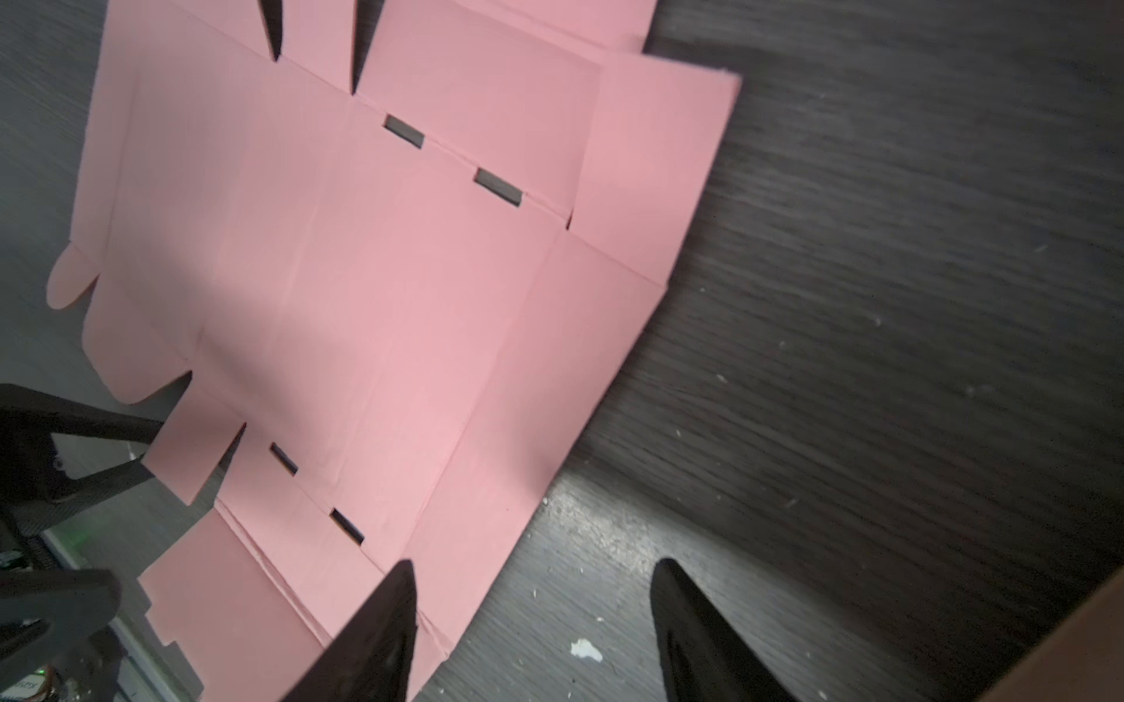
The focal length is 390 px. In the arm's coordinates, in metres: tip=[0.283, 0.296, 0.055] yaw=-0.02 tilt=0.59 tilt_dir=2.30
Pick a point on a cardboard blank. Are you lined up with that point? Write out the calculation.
Cardboard blank: pixel (392, 313)
Where the gripper would land: (582, 511)
Error right in the picture ≈ -0.069 m
Error up in the picture ≈ 0.063 m
Picture right, in the arm's axes = (cos(yaw), sin(yaw)) = (cos(-0.02), sin(-0.02)) = (1.000, -0.020)
Picture up, in the arm's axes = (-sin(yaw), cos(yaw)) = (0.020, 1.000)
Move = error right × picture right + error up × picture up = -0.069 × (1.000, -0.020) + 0.063 × (0.020, 1.000) = (-0.068, 0.064) m
Goal = tip + move = (0.283, 0.296) + (-0.068, 0.064) = (0.215, 0.360) m
Length of the move = √((-0.068)² + 0.064²) = 0.093 m
Lined up (within 0.02 m)? 0.093 ≥ 0.02, so no
